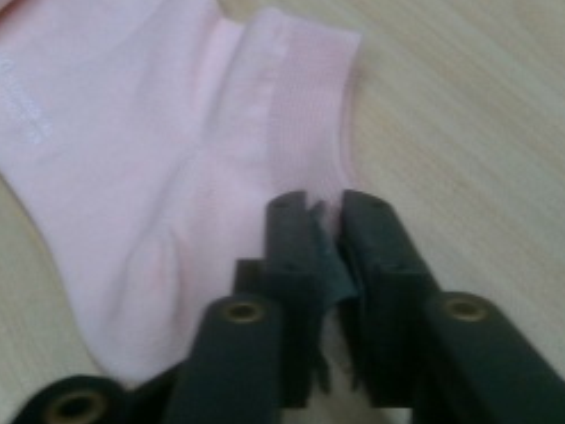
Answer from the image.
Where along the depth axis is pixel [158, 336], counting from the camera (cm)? That's 9 cm.
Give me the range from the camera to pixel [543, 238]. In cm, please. Close to 11 cm.
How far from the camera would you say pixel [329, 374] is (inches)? The camera is 3 in from pixel [329, 374].
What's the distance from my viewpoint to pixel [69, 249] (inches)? That's 4 in.
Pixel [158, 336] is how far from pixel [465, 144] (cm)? About 9 cm, straight-line.
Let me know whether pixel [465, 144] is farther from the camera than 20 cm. no
